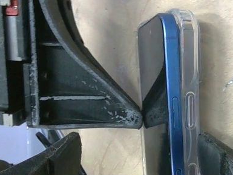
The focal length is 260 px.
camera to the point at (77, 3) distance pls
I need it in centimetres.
33.0 cm
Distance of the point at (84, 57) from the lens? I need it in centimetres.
19.3 cm
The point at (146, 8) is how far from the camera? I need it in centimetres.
20.8 cm
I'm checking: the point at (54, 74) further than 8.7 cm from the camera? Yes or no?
Yes
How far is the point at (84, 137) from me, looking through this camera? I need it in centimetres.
36.0 cm
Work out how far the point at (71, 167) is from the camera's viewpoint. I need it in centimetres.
12.7 cm
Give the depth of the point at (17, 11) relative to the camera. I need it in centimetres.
17.7 cm
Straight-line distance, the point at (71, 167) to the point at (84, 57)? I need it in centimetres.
8.9 cm
